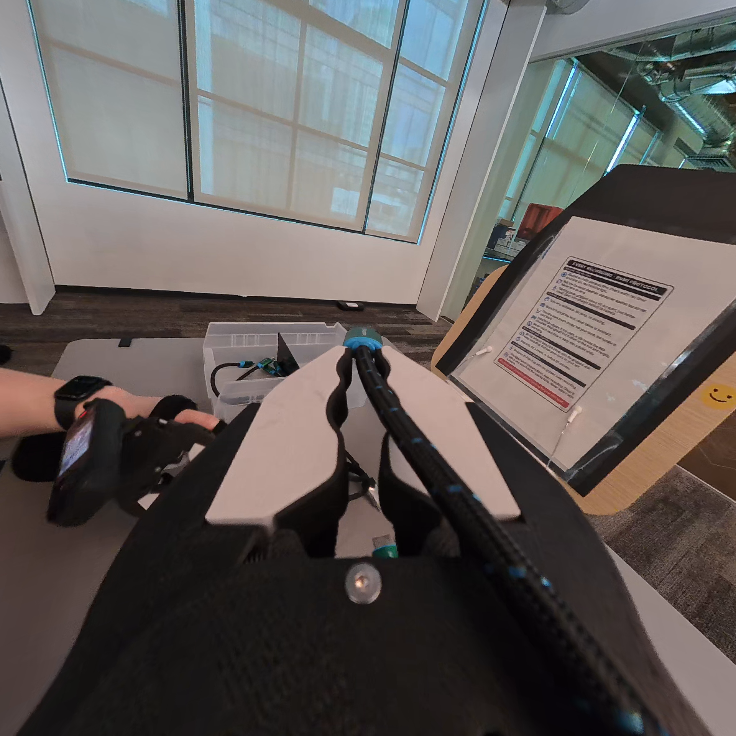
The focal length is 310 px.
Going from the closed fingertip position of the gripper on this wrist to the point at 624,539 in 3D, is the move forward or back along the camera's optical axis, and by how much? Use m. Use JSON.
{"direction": "forward", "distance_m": 1.282}

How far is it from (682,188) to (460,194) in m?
3.286

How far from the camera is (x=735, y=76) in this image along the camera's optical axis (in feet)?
8.726

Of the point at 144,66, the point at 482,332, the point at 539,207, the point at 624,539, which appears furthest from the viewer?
the point at 539,207

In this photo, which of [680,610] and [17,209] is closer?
[680,610]

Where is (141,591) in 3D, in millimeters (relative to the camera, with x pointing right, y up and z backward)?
(-39, -38, -53)

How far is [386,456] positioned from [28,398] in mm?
475

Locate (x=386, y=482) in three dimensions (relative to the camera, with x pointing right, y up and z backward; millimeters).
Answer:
(4, -27, -73)

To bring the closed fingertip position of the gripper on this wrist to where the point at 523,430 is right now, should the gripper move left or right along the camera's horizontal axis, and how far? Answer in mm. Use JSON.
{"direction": "right", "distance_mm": 214}

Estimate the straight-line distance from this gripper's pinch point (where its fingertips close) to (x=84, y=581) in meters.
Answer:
0.388

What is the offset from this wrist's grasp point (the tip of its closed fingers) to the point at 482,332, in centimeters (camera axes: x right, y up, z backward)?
(19.1, 5.1, -36.5)

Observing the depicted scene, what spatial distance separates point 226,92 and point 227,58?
0.187 meters

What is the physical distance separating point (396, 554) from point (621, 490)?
267 mm

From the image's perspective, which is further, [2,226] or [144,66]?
[144,66]

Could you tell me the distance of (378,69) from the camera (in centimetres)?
255.9

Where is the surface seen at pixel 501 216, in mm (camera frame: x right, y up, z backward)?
(1690, 1913, -3896)

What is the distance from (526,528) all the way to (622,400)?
1.281ft

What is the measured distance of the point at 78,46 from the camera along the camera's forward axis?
1.804m

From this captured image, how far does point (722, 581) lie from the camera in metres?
1.344

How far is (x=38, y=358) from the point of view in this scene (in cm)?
162.0

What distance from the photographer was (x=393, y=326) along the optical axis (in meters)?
3.213

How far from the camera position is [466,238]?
11.383ft

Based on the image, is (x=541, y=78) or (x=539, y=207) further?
(x=539, y=207)

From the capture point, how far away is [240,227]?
260.7 cm

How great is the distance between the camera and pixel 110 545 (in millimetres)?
335

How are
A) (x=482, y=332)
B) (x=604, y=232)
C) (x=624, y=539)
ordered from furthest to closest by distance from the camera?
(x=624, y=539) → (x=482, y=332) → (x=604, y=232)

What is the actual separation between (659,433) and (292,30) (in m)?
3.216
